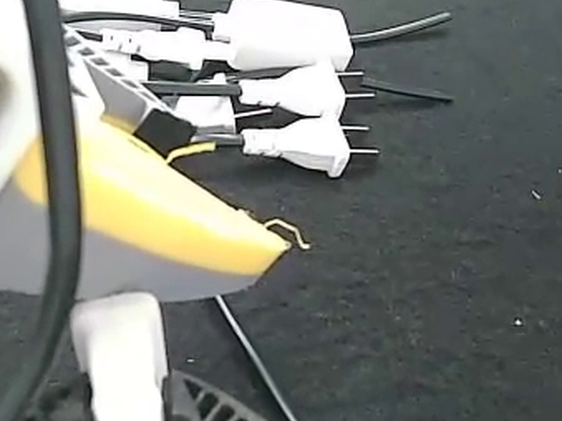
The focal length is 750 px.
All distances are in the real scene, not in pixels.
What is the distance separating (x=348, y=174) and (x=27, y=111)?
0.19 meters

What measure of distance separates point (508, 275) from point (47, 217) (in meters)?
0.19

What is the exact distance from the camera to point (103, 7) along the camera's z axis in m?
0.30

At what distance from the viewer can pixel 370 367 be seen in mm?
228

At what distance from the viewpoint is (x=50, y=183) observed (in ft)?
0.31

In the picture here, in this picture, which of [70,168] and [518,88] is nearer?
[70,168]

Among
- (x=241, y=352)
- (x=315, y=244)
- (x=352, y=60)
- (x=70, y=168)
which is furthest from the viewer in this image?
(x=352, y=60)

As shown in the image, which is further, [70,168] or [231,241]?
[231,241]

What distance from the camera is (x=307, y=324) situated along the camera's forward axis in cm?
23.4

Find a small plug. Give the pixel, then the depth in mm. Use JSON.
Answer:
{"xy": [123, 352], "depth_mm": 118}

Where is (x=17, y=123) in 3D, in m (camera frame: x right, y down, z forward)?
(-0.036, -0.012, 0.100)

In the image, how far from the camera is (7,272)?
0.362ft

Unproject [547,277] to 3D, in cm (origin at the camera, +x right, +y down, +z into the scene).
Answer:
(8.8, 2.3, 26.6)

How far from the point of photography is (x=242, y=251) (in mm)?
128

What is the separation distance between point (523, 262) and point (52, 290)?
0.20 meters

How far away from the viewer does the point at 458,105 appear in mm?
321

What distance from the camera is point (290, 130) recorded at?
275 millimetres

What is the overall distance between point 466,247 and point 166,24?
0.470 ft
